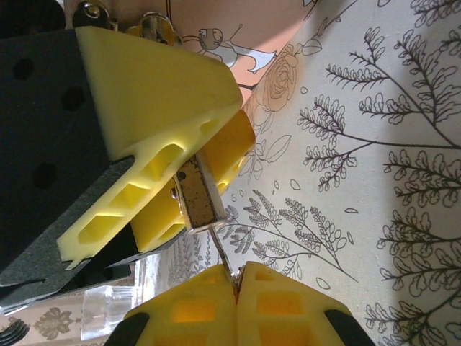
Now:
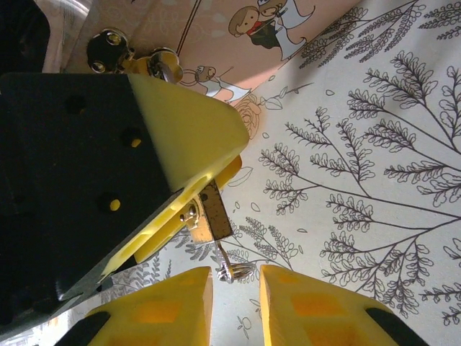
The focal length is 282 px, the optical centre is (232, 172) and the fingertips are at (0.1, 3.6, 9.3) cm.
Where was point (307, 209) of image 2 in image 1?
[357, 179]
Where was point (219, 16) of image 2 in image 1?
out of view
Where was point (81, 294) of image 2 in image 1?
[43, 281]
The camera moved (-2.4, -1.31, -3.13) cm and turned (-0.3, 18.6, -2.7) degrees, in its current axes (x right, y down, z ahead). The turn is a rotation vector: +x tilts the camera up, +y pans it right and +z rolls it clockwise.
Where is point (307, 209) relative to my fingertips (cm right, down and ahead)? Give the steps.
Same point in image 1: (357, 179)
Lens distortion: small
Corrected for the turn = (357, 179) rotated by (0.3, -18.6, 2.7) degrees = (258, 180)
Shift in x = 258 - 307 = -49 px
Pixels from centre = 258 - 232 = 26 px
Depth = (focal length × move right - pixels from centre × move ahead) / shift = (282 × (-2.4) - 26 × (-3.13)) / (-49) = (-676.8 - (-81.38)) / (-49) = -595.42 / (-49) = 12.2 cm
Right of the camera = (x - centre x) × depth / focal length = (307 - 232) × 12.2 / 282 = 3.2 cm
Down from the camera = (y - centre y) × depth / focal length = (209 - 172) × 12.2 / 282 = 1.6 cm
Offset = (right, down, depth) - fingertips = (3.2, 1.6, 12.2) - (0.1, 3.6, 9.3) = (3.1, -2.0, 2.9) cm
Would the fingertips close on that exact spot? no
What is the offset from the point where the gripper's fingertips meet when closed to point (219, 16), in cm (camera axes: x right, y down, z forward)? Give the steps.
Same point in image 1: out of view, so can't triangulate
Depth ≈ 10.4 cm
Right of the camera = (x - centre x) × depth / focal length = (219 - 232) × 10.4 / 282 = -0.5 cm
Down from the camera = (y - centre y) × depth / focal length = (16 - 172) × 10.4 / 282 = -5.8 cm
Offset = (right, down, depth) - fingertips = (-0.5, -5.8, 10.4) - (0.1, 3.6, 9.3) = (-0.6, -9.4, 1.1) cm
Would the fingertips close on that exact spot? no
